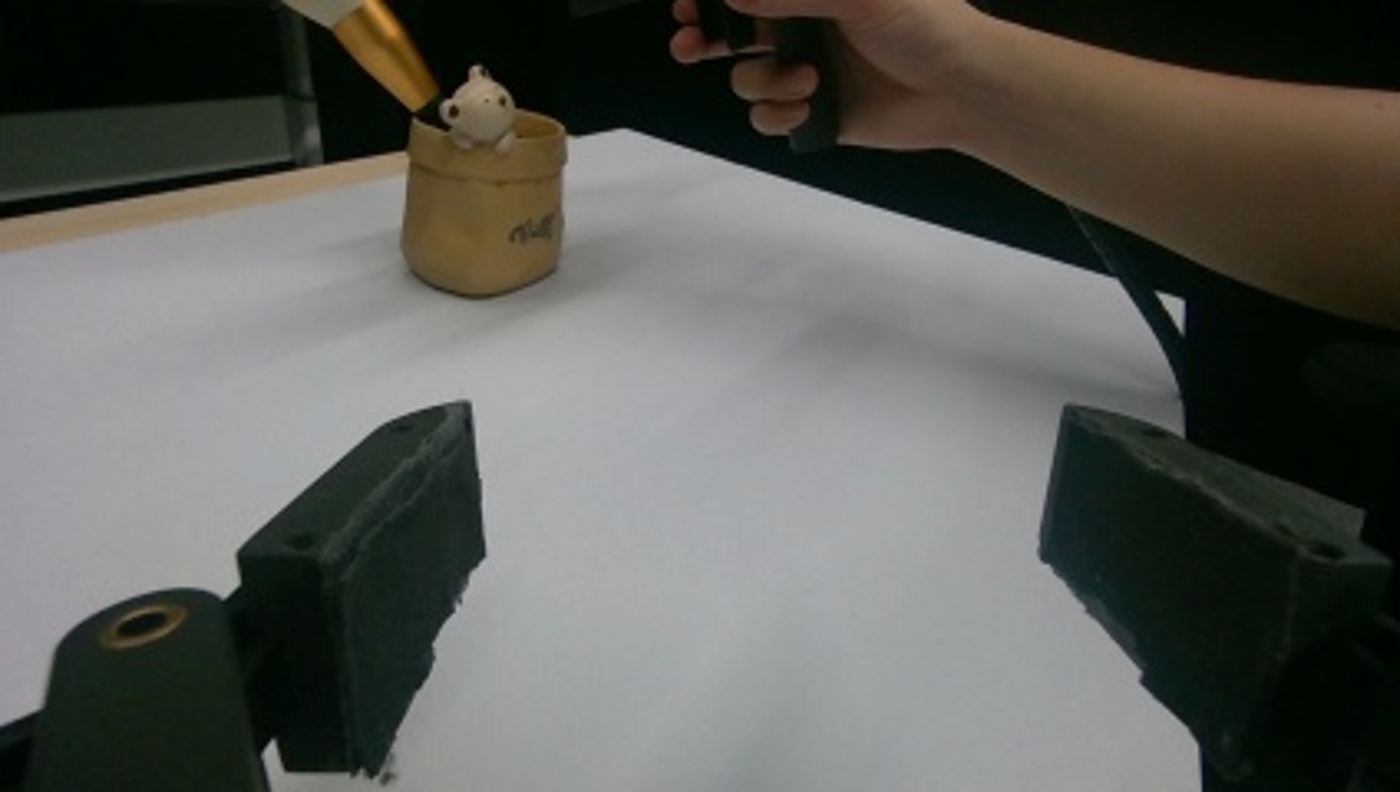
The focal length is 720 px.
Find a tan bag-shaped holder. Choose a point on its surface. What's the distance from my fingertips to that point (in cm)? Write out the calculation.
Where the fingertips would meet: at (761, 443), depth: about 11.4 cm
Tan bag-shaped holder: at (483, 206), depth: about 33.9 cm
Forward = object depth - fingertip depth = 33.9 - 11.4 = 22.5 cm
Right of the fingertips: about -11.2 cm
Down from the fingertips: about -9.7 cm
Straight-line distance = sqrt(forward^2 + right^2 + down^2) = sqrt(22.5^2 + (-11.2)^2 + (-9.7)^2) = 26.9 cm
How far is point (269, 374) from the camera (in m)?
0.28
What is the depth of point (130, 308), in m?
0.31
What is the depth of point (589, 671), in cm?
19.6
